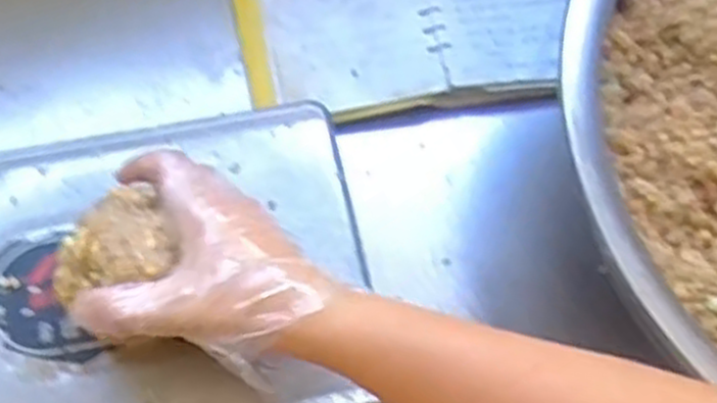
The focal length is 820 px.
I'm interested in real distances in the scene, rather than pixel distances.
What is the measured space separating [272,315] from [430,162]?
34.5cm

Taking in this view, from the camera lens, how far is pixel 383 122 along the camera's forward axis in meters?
0.732

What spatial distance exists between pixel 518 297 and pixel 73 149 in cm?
36.0

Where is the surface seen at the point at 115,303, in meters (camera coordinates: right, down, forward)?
(-0.129, 0.054, 0.421)

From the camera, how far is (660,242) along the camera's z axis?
0.585m

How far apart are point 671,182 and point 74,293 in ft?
1.364

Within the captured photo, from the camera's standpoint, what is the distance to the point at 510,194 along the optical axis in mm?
703

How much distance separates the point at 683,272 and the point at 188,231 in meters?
0.334

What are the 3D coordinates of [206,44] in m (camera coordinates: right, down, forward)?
(-0.140, -0.142, 0.751)

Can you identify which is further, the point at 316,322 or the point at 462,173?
the point at 462,173

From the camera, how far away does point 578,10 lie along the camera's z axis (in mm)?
596

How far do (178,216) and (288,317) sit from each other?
0.304ft

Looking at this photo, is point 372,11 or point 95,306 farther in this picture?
point 372,11

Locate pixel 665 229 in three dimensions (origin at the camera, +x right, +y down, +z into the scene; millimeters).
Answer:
(210, 21, 591)

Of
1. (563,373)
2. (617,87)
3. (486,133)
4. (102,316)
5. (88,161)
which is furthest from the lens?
(486,133)

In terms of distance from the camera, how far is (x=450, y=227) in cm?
69.7

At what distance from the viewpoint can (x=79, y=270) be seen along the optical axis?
448 mm

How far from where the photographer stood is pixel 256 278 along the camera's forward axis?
412mm

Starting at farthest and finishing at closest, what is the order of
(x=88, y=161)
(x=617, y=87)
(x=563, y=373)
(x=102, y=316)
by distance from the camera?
(x=617, y=87)
(x=88, y=161)
(x=102, y=316)
(x=563, y=373)

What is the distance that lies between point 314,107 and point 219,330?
0.226 meters

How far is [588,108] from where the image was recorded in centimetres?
55.7

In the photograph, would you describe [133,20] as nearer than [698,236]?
No

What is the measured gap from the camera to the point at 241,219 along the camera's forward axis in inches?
17.62
